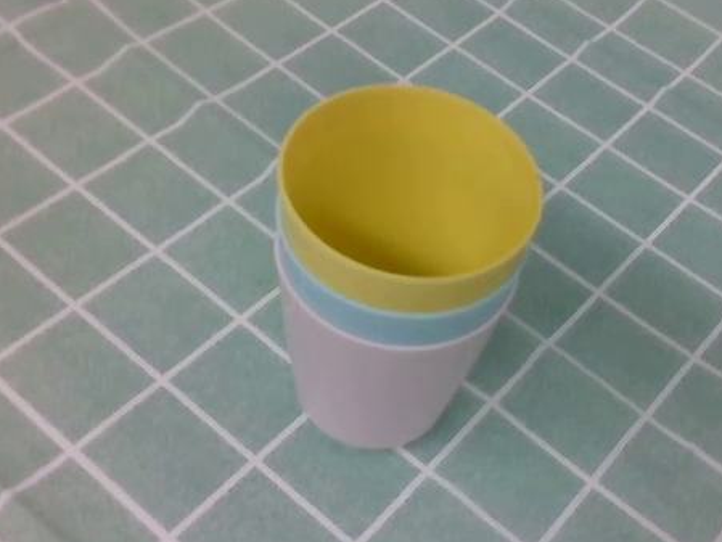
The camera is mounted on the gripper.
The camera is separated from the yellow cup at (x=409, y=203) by 319 millimetres.
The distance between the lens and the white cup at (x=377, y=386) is 307 millimetres.
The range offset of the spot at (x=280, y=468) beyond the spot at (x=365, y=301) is 78 millimetres.
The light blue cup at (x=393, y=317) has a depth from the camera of 270 millimetres.
